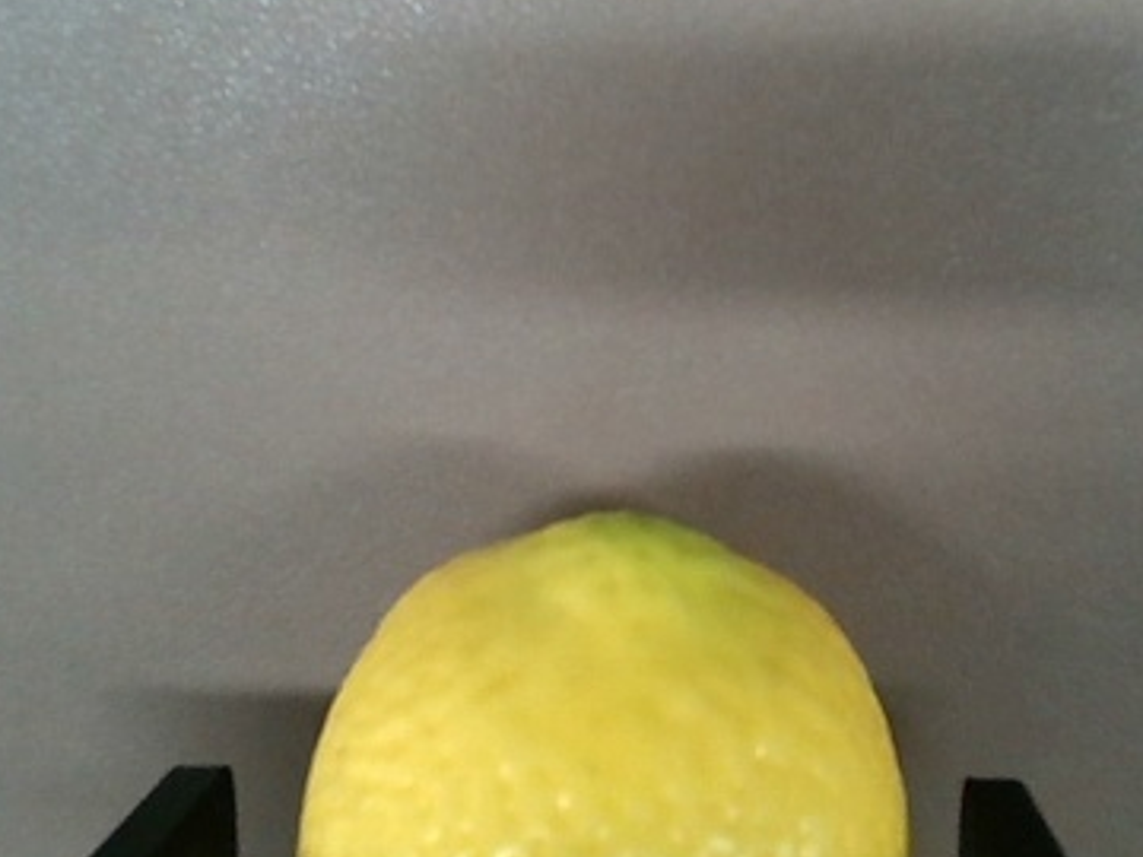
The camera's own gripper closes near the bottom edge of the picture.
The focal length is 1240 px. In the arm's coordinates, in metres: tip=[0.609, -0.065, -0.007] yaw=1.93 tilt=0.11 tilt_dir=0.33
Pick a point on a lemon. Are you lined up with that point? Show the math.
Lemon: at (608, 788)
Where the gripper would land: (599, 837)
Offset right in the picture ≈ 0.006 m
Offset up in the picture ≈ 0.038 m
Picture right, in the arm's axes = (cos(yaw), sin(yaw)) = (cos(1.93), sin(1.93)) = (-0.352, 0.936)
Picture up, in the arm's axes = (-sin(yaw), cos(yaw)) = (-0.936, -0.352)
Move = offset right × picture right + offset up × picture up = 0.006 × (-0.352, 0.936) + 0.038 × (-0.936, -0.352) = (-0.038, -0.008) m
New position = tip + move = (0.609, -0.065) + (-0.038, -0.008) = (0.571, -0.073) m
Distance to move = √((-0.038)² + (-0.008)²) = 0.039 m
Lined up (within 0.02 m)? 0.039 ≥ 0.02, so no
